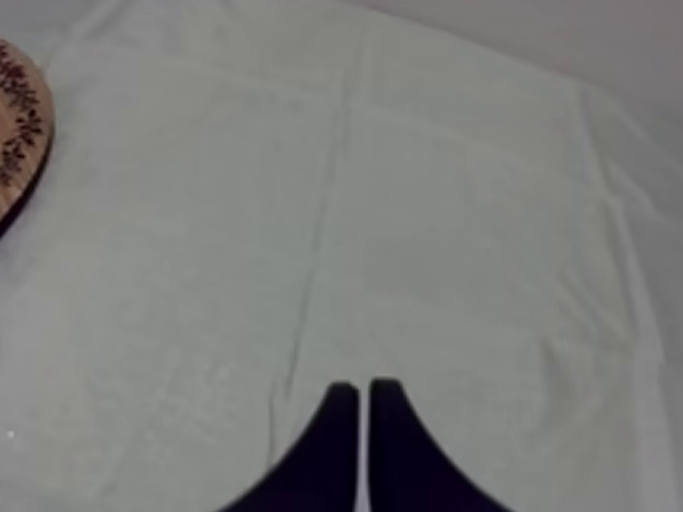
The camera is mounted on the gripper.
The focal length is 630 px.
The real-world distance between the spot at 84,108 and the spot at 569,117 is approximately 41.7 cm.
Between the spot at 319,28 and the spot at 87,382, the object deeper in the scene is the spot at 319,28.
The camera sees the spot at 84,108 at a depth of 41.1 cm.
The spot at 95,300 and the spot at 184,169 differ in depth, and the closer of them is the spot at 95,300.
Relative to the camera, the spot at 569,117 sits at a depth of 54.4 cm.
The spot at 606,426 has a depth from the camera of 31.2 cm.
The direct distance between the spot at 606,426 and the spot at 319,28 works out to 42.2 cm.
